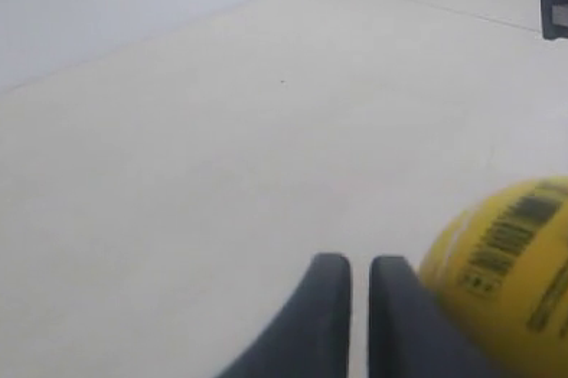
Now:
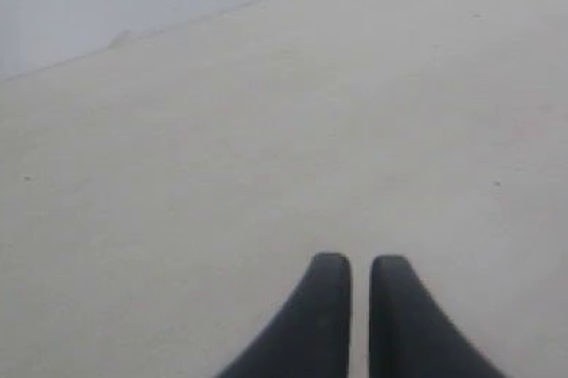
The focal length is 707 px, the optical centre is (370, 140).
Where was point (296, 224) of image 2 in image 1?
[86, 353]
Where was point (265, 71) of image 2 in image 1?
[44, 166]
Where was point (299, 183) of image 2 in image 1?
[89, 300]
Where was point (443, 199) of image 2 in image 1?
[263, 294]
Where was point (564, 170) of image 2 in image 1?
[390, 242]
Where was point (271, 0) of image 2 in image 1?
[50, 82]
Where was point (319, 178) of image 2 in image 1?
[114, 289]
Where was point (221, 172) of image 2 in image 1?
out of view
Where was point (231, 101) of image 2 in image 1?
[0, 208]
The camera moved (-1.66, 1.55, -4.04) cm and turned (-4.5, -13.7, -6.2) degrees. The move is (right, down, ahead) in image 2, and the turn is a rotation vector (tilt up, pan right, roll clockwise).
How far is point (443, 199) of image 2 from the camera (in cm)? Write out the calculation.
In image 1: (263, 294)
Lens distortion: small
Without the rotation = (263, 294) rotated by (4.5, 13.7, 6.2) degrees = (420, 232)
Disparity in y = 232 − 199 = 33 px
Pixels from centre = 232 − 140 = 92 px
Depth = (focal length × move down − pixels from centre × move ahead) / disparity = (707 × 1.55 − 92 × (-4.04)) / 33 = (1095.85 − (-371.68)) / 33 = 1467.53 / 33 = 44.5 cm
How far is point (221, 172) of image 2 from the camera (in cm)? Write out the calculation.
In image 1: out of view, so can't triangulate
Depth by eye ≈ 47.8 cm
